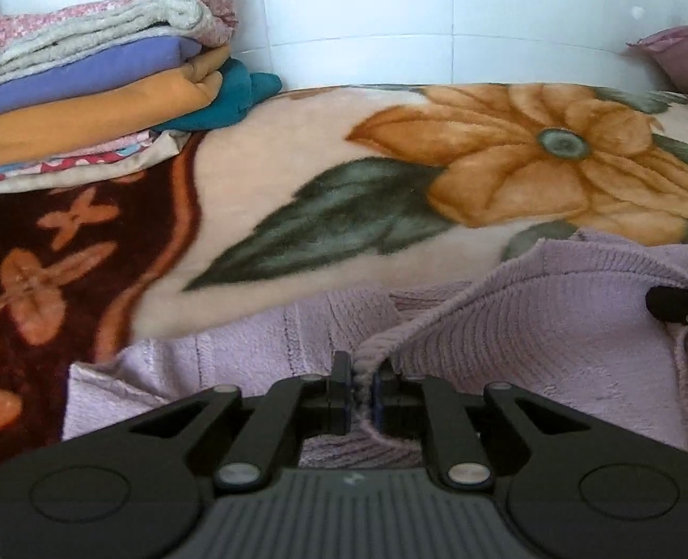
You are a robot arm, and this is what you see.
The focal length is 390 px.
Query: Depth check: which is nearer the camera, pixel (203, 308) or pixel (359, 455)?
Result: pixel (359, 455)
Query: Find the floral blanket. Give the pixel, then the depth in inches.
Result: (328, 152), 16 in
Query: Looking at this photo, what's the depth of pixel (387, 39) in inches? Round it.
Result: approximately 23 in
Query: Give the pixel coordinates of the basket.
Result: No basket in view, so I can't say.
